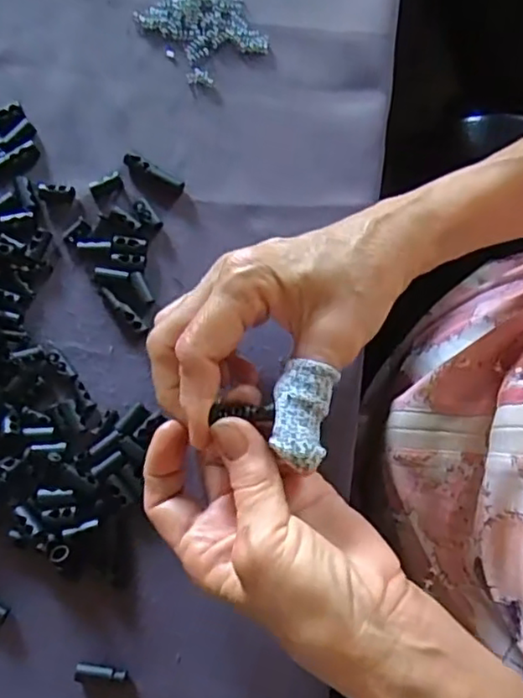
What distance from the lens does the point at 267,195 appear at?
0.353 meters

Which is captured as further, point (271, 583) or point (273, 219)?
point (273, 219)

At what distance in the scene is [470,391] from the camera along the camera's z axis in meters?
0.324

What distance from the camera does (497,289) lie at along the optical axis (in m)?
0.388

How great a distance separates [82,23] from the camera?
1.227 feet

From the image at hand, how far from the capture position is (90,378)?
33.3 centimetres

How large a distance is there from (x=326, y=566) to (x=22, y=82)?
31.6 centimetres

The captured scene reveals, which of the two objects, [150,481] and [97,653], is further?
[97,653]

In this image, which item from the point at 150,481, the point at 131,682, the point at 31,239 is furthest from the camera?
the point at 31,239

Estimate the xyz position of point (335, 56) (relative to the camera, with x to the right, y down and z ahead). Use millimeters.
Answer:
(43, -171, 370)

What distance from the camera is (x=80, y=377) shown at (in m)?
0.332

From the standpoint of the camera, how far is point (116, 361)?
336 mm

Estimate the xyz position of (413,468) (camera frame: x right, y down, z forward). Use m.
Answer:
(0.080, 0.063, 0.331)

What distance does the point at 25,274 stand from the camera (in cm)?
33.7

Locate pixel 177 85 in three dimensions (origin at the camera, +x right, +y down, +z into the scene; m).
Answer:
(-0.049, -0.152, 0.366)

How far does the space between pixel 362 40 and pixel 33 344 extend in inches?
10.05

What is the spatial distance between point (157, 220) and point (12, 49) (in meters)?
0.141

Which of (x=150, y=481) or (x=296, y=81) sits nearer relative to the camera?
(x=150, y=481)

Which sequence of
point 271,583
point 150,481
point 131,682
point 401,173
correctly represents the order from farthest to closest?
point 401,173
point 131,682
point 150,481
point 271,583

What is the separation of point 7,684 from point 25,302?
190 millimetres

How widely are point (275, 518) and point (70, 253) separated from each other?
0.190 metres

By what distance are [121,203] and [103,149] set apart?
3.3cm

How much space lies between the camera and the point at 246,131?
14.24 inches
